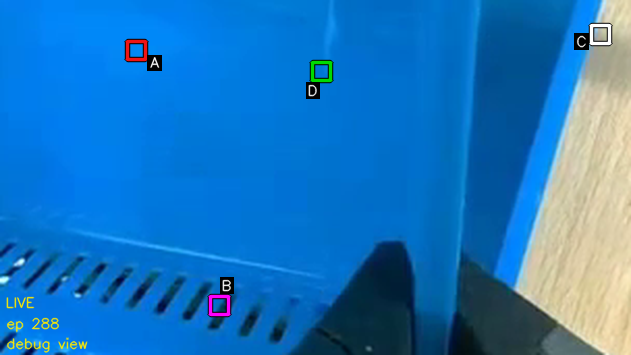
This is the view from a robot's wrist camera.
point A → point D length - 0.051 m.
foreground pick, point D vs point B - Point D.
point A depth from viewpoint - 0.178 m.
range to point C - 0.175 m.
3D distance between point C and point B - 0.127 m.
